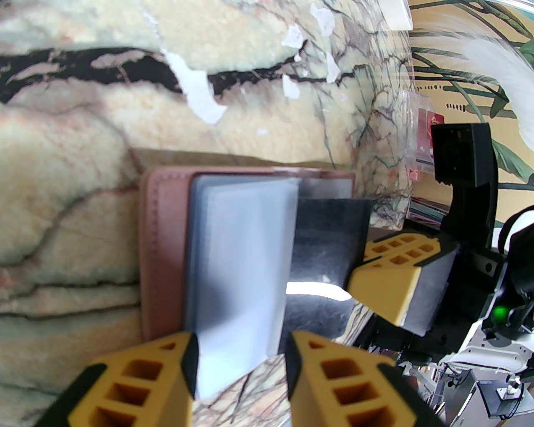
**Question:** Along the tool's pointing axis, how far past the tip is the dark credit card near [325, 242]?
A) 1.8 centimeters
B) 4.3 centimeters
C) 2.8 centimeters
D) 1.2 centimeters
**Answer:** B

